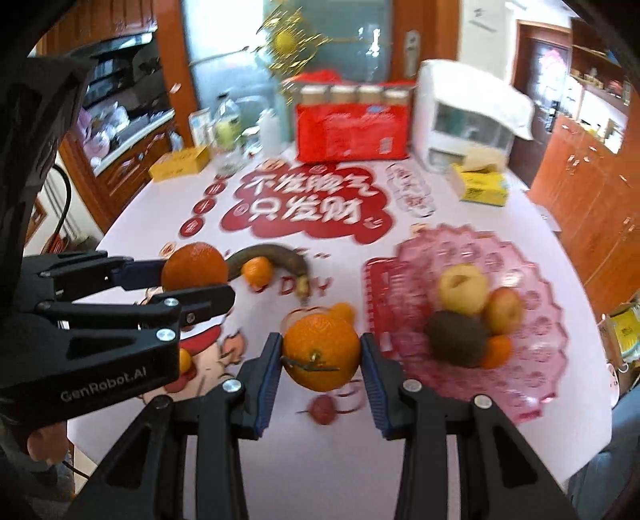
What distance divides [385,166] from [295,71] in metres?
0.386

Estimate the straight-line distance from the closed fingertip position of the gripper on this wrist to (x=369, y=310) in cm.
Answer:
19.4

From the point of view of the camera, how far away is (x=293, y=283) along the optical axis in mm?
343

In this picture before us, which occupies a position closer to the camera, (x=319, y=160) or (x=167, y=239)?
(x=167, y=239)

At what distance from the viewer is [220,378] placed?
258mm

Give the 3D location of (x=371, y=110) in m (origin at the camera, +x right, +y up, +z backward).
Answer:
(0.115, 0.379, -0.461)

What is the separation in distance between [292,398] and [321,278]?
0.170 m

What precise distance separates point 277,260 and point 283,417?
20.6cm

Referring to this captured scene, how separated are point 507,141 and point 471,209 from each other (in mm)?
256

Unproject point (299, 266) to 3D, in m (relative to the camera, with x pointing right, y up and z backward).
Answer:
(-0.029, 0.012, -0.332)

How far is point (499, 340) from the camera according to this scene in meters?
0.225

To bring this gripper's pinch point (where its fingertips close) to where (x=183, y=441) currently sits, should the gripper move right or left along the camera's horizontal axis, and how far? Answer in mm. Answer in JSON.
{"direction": "left", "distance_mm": 49}

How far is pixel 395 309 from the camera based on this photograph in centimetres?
27.0

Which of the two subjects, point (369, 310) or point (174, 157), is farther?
point (174, 157)

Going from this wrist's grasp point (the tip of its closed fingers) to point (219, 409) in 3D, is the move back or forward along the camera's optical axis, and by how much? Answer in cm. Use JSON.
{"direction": "back", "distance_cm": 6.5}

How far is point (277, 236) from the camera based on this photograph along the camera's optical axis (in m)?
0.403

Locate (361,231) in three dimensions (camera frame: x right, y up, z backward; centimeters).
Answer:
(6.9, 7.3, -40.4)

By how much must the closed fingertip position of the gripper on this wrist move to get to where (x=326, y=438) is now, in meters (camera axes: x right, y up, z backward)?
(0.005, -0.136, -0.088)

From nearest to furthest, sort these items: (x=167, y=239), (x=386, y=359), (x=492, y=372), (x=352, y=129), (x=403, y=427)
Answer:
(x=403, y=427), (x=386, y=359), (x=492, y=372), (x=167, y=239), (x=352, y=129)

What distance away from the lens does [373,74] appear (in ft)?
1.683

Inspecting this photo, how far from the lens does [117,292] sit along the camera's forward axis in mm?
338

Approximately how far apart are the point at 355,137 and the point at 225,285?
52.3 centimetres

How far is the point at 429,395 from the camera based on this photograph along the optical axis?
0.070 m

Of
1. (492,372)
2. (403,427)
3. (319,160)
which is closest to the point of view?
(403,427)

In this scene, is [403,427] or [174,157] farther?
[174,157]

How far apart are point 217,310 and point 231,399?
64 millimetres

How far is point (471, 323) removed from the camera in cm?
23.3
